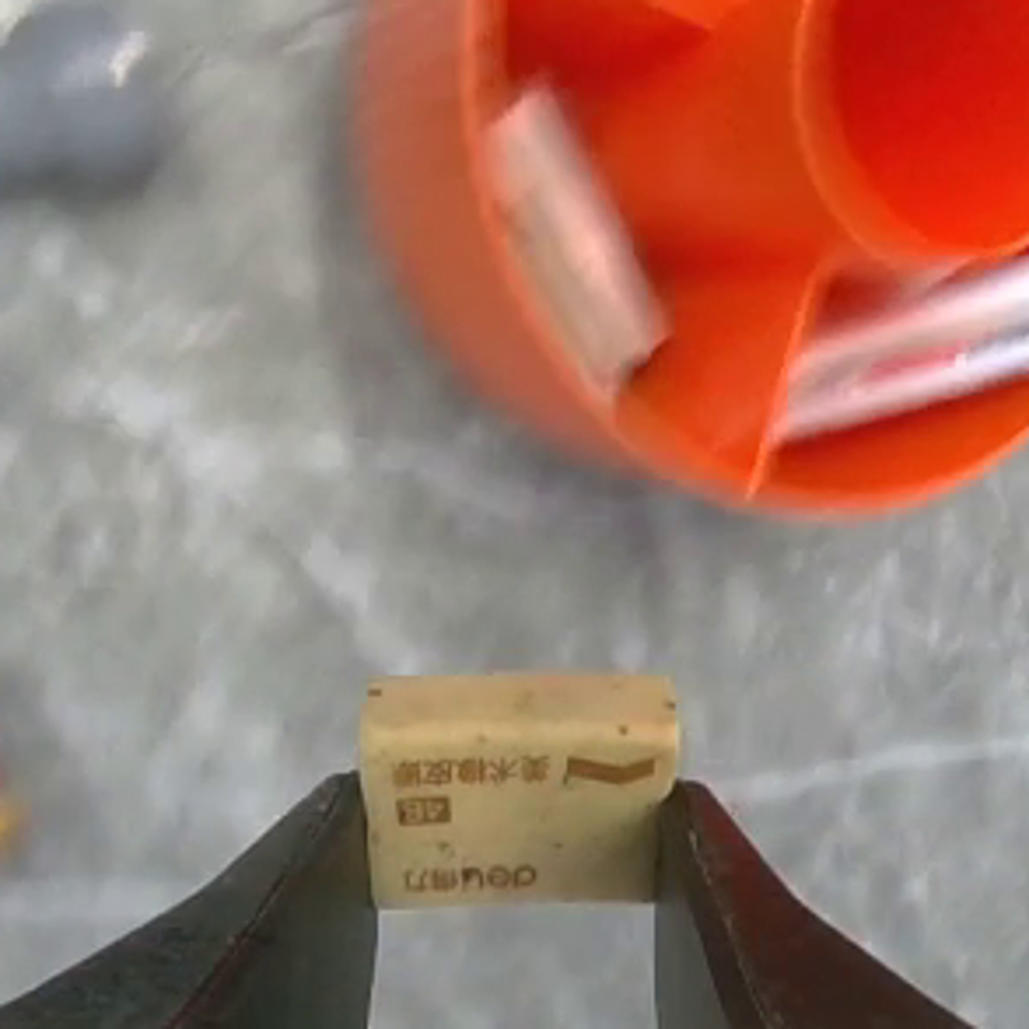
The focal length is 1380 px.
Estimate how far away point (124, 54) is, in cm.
24.5
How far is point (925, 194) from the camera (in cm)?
24.5
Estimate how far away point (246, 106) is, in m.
0.284
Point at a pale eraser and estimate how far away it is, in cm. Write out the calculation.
Pixel: (565, 236)
Edges: (507, 105), (629, 372)
Span in pixels = sqrt((629 - 507)^2 + (372 - 105)^2) = 294 px
True span ≈ 5.5 cm
Depth = focal length * true span / span in pixels = 1380 * 5.5 / 294 = 25.8 cm
